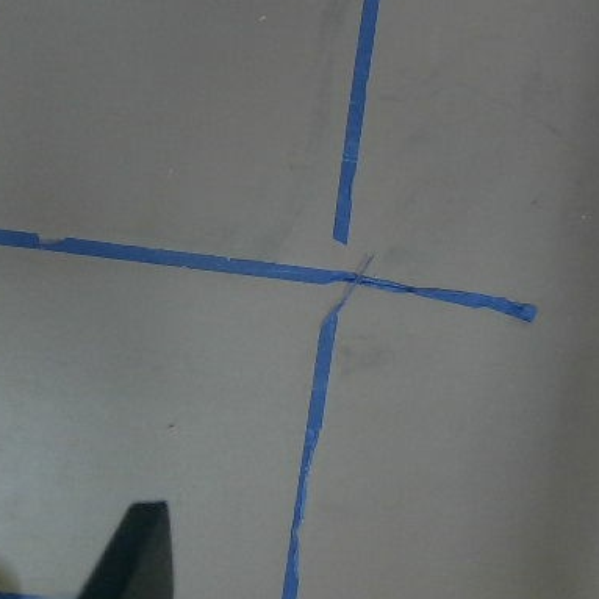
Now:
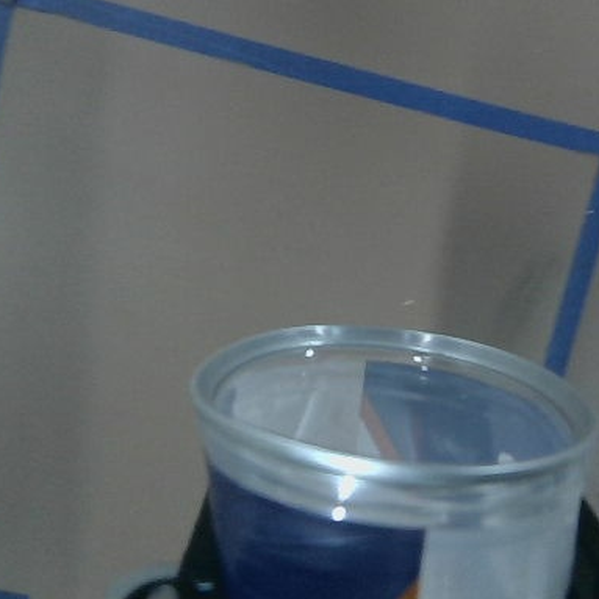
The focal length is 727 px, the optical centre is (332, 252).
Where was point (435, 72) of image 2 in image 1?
out of view
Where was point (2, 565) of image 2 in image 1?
[22, 212]
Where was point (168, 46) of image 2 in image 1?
out of view
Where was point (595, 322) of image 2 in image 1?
[387, 20]
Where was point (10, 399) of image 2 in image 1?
[17, 100]
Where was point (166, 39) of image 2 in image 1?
out of view
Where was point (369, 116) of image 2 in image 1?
out of view
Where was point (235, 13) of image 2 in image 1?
out of view
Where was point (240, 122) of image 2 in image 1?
out of view
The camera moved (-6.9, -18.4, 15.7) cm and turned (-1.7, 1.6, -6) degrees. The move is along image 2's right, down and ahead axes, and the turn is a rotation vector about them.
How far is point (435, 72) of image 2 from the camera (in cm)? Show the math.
Same point in image 1: out of view, so can't triangulate
Depth: about 28.0 cm
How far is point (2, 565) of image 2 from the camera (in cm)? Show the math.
Same point in image 1: (22, 212)
Lens distortion: small
Without the rotation = (22, 212) rotated by (1.7, -1.6, 6) degrees = (4, 156)
Shift in y = 156 - 565 = -409 px
Pixels from centre = 156 - 252 = -96 px
Depth = (focal length * move down - pixels from centre * move ahead) / shift = (727 * (-18.4) - (-96) * 15.7) / (-409) = (-13376.8 - (-1507.2)) / (-409) = -11869.6 / (-409) = 29.0 cm
